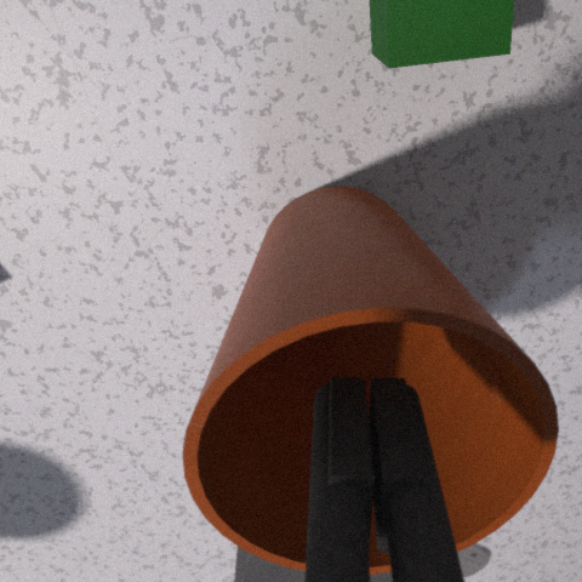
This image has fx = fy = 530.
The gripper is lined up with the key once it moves 73 millimeters to the right and 185 millimeters down.
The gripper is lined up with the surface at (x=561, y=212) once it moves 78 millimeters to the right and 25 millimeters up.
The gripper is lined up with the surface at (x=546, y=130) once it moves 65 millimeters to the right and 55 millimeters up.
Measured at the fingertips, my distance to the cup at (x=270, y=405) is 42 millimeters.
